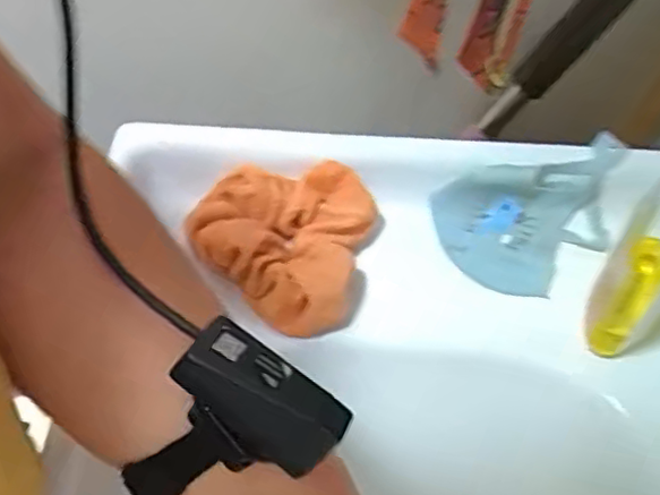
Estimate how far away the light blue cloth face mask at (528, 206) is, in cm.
47.1
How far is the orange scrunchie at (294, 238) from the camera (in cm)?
45.7
